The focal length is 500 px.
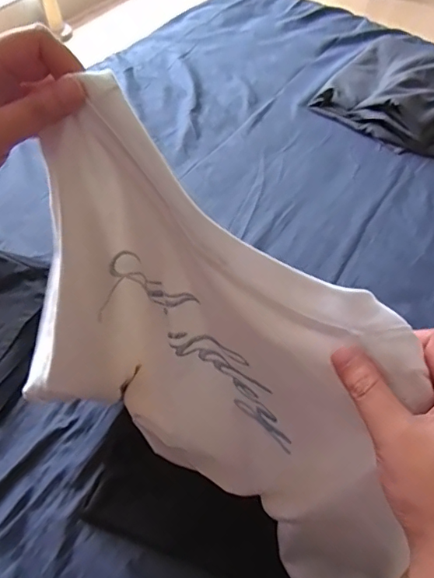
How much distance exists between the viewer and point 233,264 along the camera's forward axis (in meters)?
0.309

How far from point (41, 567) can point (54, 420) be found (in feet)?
0.566

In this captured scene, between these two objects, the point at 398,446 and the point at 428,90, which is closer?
the point at 398,446

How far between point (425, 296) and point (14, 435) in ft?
1.916

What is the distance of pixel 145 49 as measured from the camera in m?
1.138

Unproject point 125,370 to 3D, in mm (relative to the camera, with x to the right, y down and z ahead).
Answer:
(-108, 97, 582)

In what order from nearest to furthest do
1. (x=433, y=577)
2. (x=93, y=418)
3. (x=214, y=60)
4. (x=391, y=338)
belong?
(x=433, y=577) < (x=391, y=338) < (x=93, y=418) < (x=214, y=60)

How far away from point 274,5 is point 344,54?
0.265 metres

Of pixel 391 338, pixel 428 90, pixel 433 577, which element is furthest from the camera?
pixel 428 90

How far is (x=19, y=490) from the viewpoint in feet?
1.835

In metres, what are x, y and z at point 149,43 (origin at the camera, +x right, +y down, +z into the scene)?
(-0.150, -0.545, 1.156)

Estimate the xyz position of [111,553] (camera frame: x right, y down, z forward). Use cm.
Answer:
(-11.3, 28.4, 51.3)

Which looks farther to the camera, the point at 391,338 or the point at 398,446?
the point at 391,338

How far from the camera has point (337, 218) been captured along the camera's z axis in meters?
0.807

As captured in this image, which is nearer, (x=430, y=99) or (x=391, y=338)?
(x=391, y=338)

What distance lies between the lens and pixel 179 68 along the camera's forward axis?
3.551 feet

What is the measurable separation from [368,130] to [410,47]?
295mm

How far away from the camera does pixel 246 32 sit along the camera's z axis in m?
1.178

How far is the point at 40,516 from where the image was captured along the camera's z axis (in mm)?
542

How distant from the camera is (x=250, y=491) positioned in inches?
19.63

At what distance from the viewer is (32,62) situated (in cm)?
30.0

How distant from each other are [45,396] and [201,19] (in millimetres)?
1040

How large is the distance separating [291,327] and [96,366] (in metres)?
0.270
